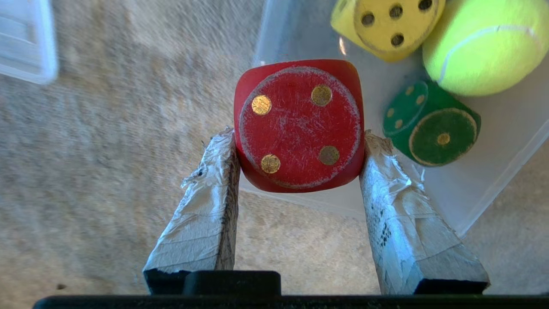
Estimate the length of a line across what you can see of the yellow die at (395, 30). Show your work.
Real size ≈ 5.3 cm
Edge pixels: (336, 30), (431, 30)
Size in the image = 431 - 336 = 95 px
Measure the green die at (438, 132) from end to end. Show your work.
Real size ≈ 6.3 cm
Edge pixels: (393, 99), (466, 152)
Size in the image = √((466 - 393)² + (152 - 99)²) = 90 px
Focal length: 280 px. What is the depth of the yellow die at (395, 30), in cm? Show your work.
Depth = focal length × real size / size in the image = 280 × 5.3 / 95 = 15.6 cm
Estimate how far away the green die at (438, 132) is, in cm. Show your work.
Depth = focal length × real size / size in the image = 280 × 6.3 / 90 = 19.6 cm
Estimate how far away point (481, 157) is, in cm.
25.0
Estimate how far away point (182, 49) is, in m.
0.23
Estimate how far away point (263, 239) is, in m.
0.32
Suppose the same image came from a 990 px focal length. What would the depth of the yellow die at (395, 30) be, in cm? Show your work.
Depth = focal length × real size / size in the image = 990 × 5.3 / 95 = 55.2 cm
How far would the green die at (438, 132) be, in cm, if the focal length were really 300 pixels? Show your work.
Depth = focal length × real size / size in the image = 300 × 6.3 / 90 = 21.0 cm
